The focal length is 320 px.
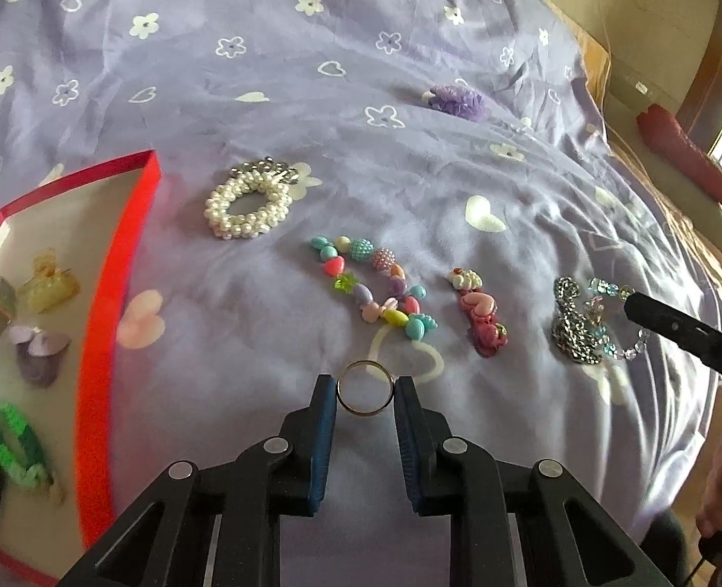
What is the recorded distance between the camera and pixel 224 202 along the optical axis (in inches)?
7.63

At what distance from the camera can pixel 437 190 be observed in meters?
0.239

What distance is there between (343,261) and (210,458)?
122 millimetres

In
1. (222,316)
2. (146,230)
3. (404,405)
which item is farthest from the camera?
(146,230)

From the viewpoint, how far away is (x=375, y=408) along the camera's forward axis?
131 mm

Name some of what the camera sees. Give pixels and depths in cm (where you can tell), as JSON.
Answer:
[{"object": "red-rimmed white tray", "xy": [102, 326], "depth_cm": 11.8}, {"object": "pearl scrunchie", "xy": [248, 203], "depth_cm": 20.2}, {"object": "pink heart hair clip", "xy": [482, 317], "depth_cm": 16.5}, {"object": "colourful bead bracelet", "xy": [373, 287]}, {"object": "gold ring", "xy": [365, 405]}]

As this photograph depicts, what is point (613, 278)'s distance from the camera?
21.0cm

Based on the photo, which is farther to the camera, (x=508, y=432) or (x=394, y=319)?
(x=394, y=319)

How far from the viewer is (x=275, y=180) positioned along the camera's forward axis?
0.210 metres

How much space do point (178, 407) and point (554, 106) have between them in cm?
76.1

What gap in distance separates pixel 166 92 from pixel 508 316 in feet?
1.342

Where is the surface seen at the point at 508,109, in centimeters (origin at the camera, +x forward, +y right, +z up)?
(47.9, 27.1, 34.4)

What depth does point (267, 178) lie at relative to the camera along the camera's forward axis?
210 mm

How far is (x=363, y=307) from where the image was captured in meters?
0.166

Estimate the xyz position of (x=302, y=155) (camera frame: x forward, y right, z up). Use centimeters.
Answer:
(23.9, -4.7, 11.2)

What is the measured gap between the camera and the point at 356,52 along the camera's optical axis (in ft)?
1.259

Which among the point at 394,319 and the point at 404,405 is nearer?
the point at 404,405

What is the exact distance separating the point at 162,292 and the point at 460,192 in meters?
0.226
